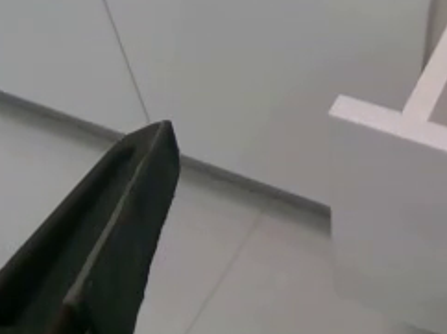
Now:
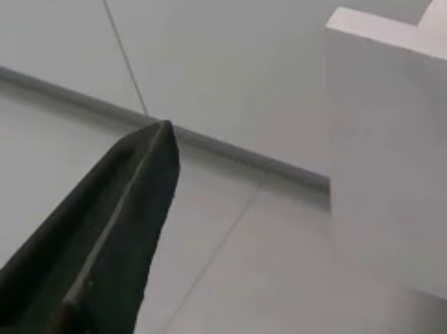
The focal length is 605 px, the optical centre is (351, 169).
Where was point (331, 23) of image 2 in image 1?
[333, 110]
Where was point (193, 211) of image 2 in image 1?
[200, 236]
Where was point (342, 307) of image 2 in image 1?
[341, 328]
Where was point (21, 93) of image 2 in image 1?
[35, 120]
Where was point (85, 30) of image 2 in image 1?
[101, 69]
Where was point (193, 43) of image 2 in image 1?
[202, 84]
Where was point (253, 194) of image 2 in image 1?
[257, 220]
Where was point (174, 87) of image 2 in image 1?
[184, 122]
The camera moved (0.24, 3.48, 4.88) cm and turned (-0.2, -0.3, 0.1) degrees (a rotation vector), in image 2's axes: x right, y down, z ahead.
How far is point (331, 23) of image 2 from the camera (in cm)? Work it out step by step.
Same point in image 1: (333, 110)
Lens distortion: small
Corrected for the turn = (333, 110) rotated by (0.2, 0.3, -0.1) degrees = (336, 108)
Shift in y = 108 - 23 = 85 px
Pixels from centre = 108 - 169 = -61 px
Depth = (focal length * move down - pixels from centre * move ahead) / shift = (605 * 3.48 - (-61) * 4.88) / 85 = (2105.4 - (-297.68)) / 85 = 2403.08 / 85 = 28.3 cm
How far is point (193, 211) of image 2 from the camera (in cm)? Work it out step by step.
Same point in image 1: (200, 236)
Lens distortion: small
Corrected for the turn = (200, 236) rotated by (0.2, 0.3, -0.1) degrees = (204, 234)
Shift in y = 234 - 211 = 23 px
Pixels from centre = 234 - 169 = 65 px
Depth = (focal length * move down - pixels from centre * move ahead) / shift = (605 * 3.48 - 65 * 4.88) / 23 = (2105.4 - 317.2) / 23 = 1788.2 / 23 = 77.7 cm
